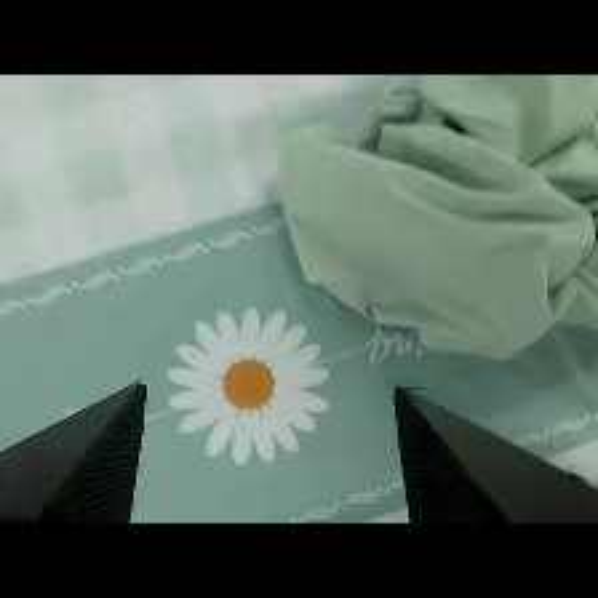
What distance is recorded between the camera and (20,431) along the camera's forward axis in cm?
46.0

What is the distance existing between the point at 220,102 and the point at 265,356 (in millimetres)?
198

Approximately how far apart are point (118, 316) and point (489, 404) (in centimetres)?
29.0

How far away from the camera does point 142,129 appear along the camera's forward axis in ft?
1.59

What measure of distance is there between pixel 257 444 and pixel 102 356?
0.13 meters

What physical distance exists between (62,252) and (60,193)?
0.145 ft

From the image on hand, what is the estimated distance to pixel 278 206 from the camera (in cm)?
49.1

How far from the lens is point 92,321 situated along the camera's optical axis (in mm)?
469

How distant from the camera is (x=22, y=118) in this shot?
478mm

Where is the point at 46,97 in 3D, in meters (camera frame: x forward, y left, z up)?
(0.481, 0.174, 0.159)

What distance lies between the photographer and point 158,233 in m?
0.48

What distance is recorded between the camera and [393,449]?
0.48 metres

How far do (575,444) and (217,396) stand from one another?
11.11 inches

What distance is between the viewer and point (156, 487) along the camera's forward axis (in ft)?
1.53

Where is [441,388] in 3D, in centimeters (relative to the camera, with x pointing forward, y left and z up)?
(49.3, -12.6, -6.1)

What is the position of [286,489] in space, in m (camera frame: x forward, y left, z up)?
(0.477, -0.006, -0.134)

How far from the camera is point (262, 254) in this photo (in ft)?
1.59

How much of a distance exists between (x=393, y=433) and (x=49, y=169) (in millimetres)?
325
